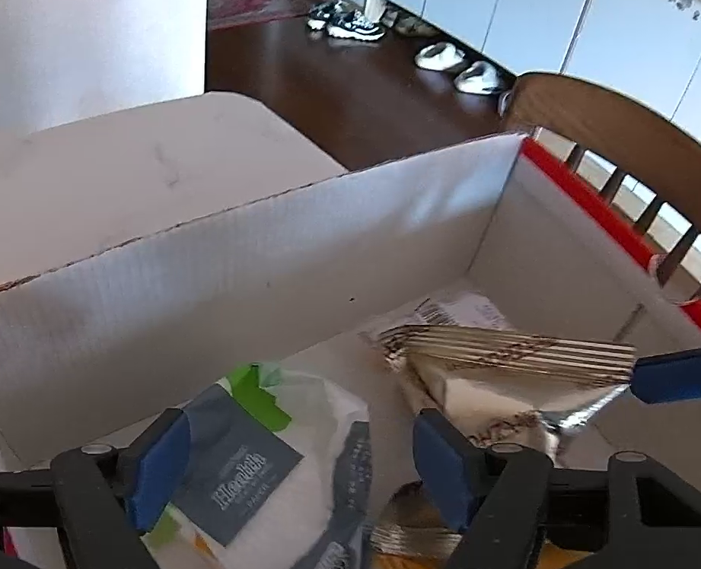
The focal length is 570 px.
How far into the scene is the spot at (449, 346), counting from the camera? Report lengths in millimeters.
approx. 217mm
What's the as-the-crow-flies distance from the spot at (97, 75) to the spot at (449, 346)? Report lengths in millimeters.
approx. 1076mm
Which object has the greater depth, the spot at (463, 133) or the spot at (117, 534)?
the spot at (463, 133)
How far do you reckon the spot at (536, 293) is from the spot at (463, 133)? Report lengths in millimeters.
approx. 1755mm
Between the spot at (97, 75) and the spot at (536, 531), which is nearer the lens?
the spot at (536, 531)
